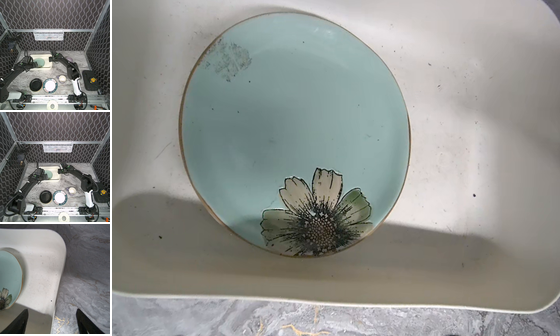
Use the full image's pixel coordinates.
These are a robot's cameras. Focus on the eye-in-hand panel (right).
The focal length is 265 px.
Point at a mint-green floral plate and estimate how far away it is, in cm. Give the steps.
Pixel: (293, 124)
Opposite edges: (196, 63), (393, 206)
Apparent span = √((393 - 196)² + (206 - 63)²) = 243 px
Real span ≈ 20.4 cm
Distance = focal length · real span / apparent span = 265 · 20.4 / 243 = 22.2 cm
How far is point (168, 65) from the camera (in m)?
0.22
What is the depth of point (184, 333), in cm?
21.1
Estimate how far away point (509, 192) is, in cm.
26.5
